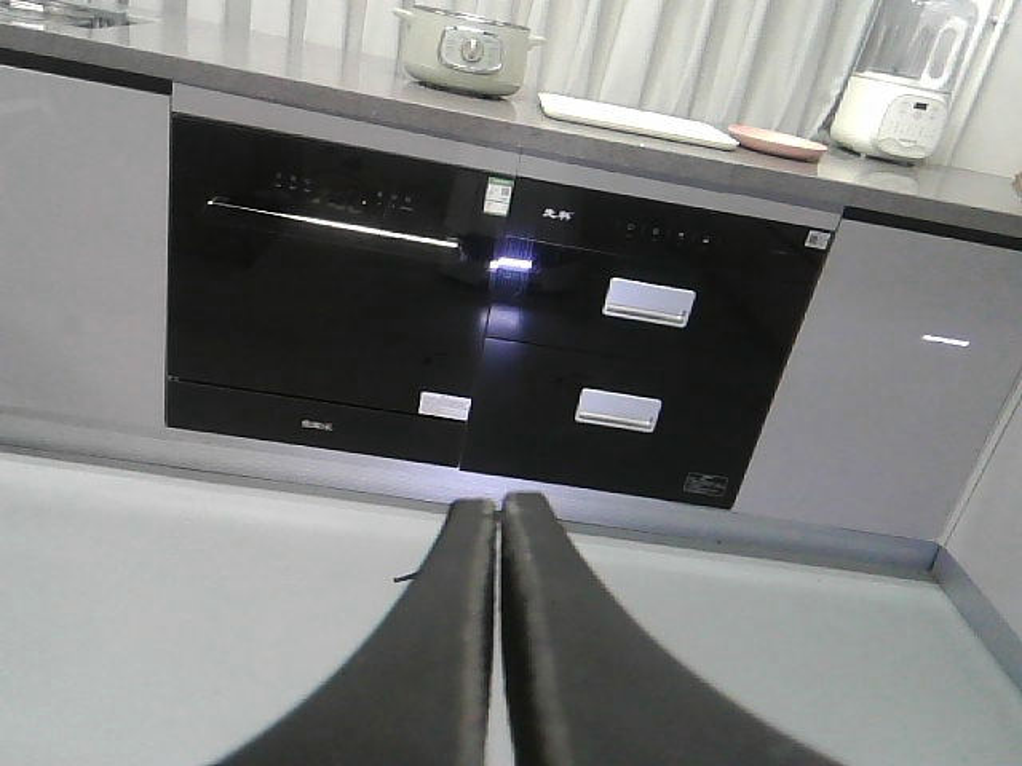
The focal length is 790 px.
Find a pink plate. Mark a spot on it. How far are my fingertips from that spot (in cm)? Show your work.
Where the fingertips would meet: pixel (493, 546), depth: about 12.0 cm
Pink plate: pixel (760, 139), depth: about 153.2 cm
Ahead = object depth - fingertip depth = 153.2 - 12.0 = 141.2 cm
Right of the fingertips: about 51.8 cm
Down from the fingertips: about -43.6 cm
Total distance = sqrt(ahead^2 + right^2 + down^2) = sqrt(141.2^2 + 51.8^2 + (-43.6)^2) = 156.6 cm
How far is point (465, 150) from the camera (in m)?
1.36
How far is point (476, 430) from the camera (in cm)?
160.8
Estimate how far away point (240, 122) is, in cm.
133.3
